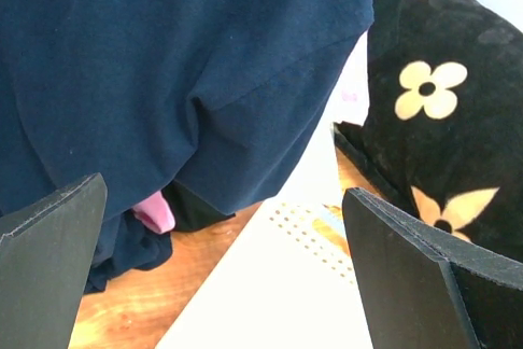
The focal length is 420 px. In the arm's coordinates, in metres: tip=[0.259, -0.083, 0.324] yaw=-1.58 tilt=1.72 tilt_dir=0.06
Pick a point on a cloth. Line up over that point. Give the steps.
Cloth: pixel (154, 213)
Going straight down, the gripper lands: below the image
Gap right in the image ≈ 0.022 m
Gap up in the image ≈ 0.174 m
Image right, in the arm's axes = (cos(yaw), sin(yaw)) = (cos(-1.58), sin(-1.58)) = (-0.009, -1.000)
Image up, in the arm's axes = (-sin(yaw), cos(yaw)) = (1.000, -0.009)
Move = gap right × image right + gap up × image up = 0.022 × (-0.009, -1.000) + 0.174 × (1.000, -0.009) = (0.174, -0.024) m
New position = tip + move = (0.259, -0.083) + (0.174, -0.024) = (0.433, -0.107) m
Length of the move = √(0.174² + (-0.024)²) = 0.176 m
Lined up already (within 0.02 m)? 0.176 ≥ 0.02, so no
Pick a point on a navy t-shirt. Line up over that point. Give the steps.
Navy t-shirt: pixel (146, 31)
Going straight down, the gripper lands: below the image
Gap right in the image ≈ -0.042 m
Gap up in the image ≈ 0.098 m
Image right, in the arm's axes = (cos(yaw), sin(yaw)) = (cos(-1.58), sin(-1.58)) = (-0.009, -1.000)
Image up, in the arm's axes = (-sin(yaw), cos(yaw)) = (1.000, -0.009)
Move = gap right × image right + gap up × image up = -0.042 × (-0.009, -1.000) + 0.098 × (1.000, -0.009) = (0.098, 0.041) m
New position = tip + move = (0.259, -0.083) + (0.098, 0.041) = (0.357, -0.042) m
Length of the move = √(0.098² + 0.041²) = 0.106 m
Lined up already (within 0.02 m)? 0.106 ≥ 0.02, so no
